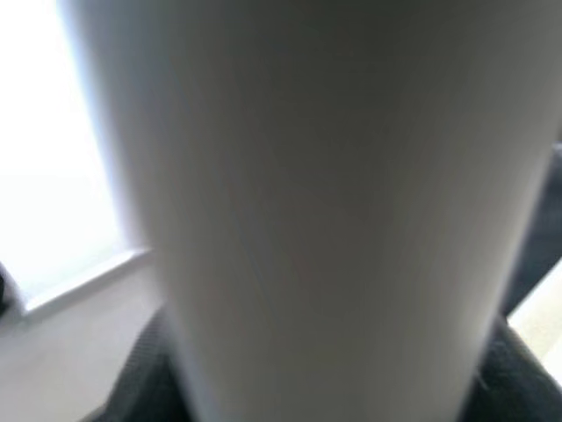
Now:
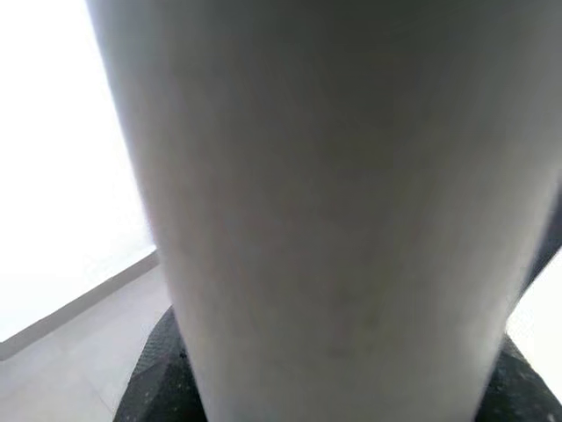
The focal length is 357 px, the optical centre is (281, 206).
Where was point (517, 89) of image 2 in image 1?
out of view
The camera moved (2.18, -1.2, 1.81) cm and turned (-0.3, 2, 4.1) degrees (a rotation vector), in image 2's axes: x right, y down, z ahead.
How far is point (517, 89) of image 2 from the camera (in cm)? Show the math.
In image 1: out of view, so can't triangulate
Depth by eye ≈ 4.5 cm
